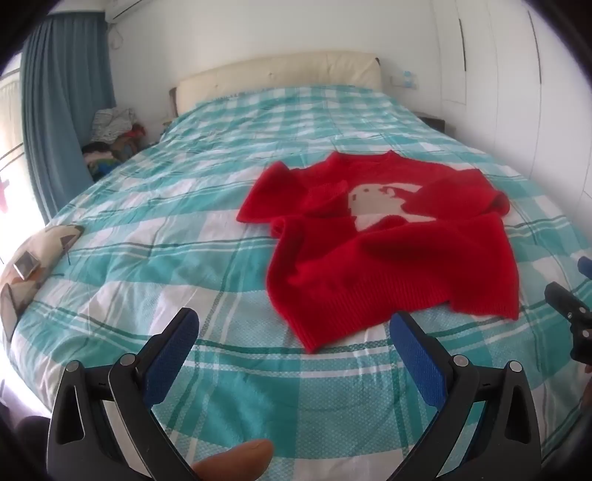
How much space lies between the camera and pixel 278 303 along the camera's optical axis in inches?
8.18

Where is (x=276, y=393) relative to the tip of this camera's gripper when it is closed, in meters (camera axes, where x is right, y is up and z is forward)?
(-0.013, -0.076, 0.016)

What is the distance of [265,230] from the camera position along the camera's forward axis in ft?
0.998

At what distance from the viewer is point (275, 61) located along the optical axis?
121.9 centimetres

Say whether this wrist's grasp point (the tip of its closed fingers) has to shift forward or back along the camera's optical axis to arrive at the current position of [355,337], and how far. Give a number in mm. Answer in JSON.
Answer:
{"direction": "forward", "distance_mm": 42}

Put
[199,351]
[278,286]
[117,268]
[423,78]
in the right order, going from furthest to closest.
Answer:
[423,78], [117,268], [278,286], [199,351]

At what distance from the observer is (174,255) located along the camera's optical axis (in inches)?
11.56

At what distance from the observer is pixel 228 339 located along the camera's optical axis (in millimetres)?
191

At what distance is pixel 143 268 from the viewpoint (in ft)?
0.923

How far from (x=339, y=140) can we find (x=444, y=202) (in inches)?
12.54

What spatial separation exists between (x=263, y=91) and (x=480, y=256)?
142.9cm

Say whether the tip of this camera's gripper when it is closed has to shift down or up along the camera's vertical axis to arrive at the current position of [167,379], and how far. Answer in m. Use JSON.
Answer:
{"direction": "down", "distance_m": 0.018}

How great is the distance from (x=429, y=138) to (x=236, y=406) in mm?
651

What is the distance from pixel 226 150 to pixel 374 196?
452 millimetres

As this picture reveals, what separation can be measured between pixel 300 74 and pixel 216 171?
1326mm

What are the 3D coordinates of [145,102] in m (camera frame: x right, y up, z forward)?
(-1.396, 1.361, 1.513)

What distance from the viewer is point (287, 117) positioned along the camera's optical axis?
0.870 metres

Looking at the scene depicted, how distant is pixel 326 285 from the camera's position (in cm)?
21.1

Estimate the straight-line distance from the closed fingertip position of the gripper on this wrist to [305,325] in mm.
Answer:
65

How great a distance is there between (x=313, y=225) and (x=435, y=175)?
0.253 meters

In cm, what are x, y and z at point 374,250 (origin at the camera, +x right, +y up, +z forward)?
(7.3, -0.4, 19.8)

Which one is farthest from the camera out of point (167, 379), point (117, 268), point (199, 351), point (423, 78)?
point (423, 78)

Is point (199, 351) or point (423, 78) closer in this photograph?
point (199, 351)

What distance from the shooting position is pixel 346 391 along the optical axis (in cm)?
14.0

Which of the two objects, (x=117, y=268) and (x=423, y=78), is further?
(x=423, y=78)

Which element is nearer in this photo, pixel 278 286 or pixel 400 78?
pixel 278 286

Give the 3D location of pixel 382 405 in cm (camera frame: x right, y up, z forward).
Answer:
(6.4, -11.5, 12.6)
